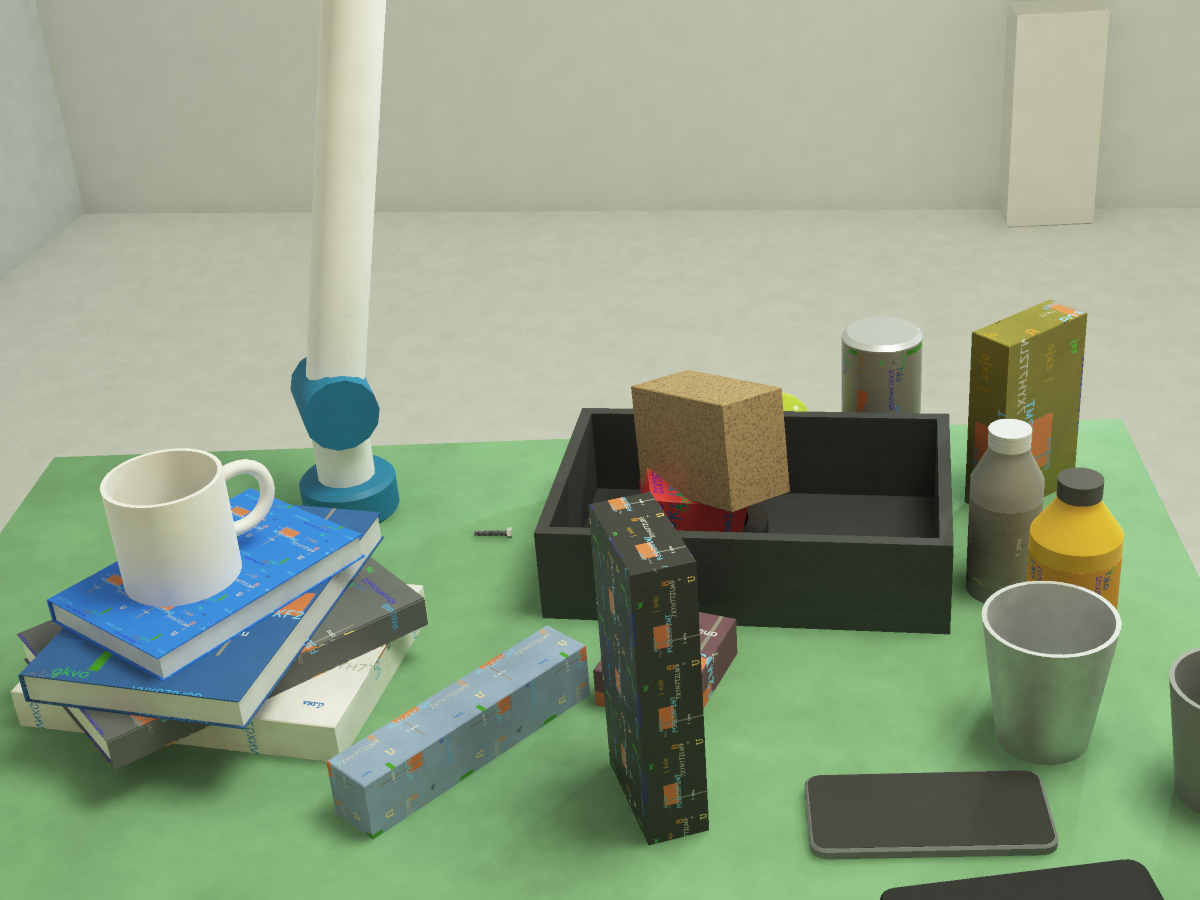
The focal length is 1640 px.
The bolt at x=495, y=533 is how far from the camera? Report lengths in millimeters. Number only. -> 1338
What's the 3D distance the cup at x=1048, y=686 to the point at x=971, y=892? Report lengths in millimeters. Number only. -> 141
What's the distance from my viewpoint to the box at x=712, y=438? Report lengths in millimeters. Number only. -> 1202
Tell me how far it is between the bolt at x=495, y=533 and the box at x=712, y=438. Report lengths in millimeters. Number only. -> 229
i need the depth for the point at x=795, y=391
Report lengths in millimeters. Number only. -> 3538
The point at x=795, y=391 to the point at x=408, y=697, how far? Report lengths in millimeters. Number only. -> 2462
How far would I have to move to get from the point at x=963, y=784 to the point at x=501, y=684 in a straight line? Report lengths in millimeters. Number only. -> 305
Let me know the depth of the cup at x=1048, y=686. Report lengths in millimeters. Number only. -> 1009
